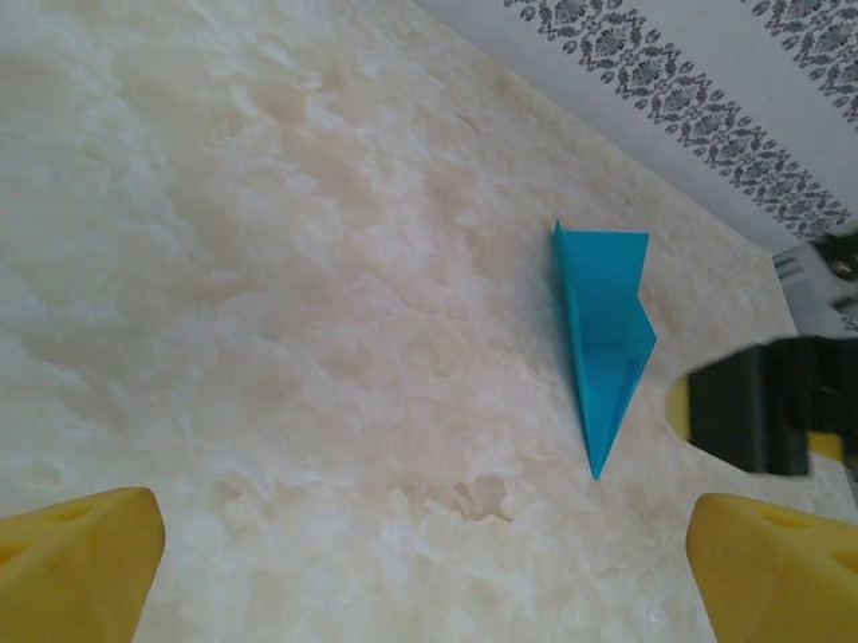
**How far does the plane seen at column 610, row 348 sit from the gripper fingertips? Tell me briefly.**
Around 0.351 m, I'd say.

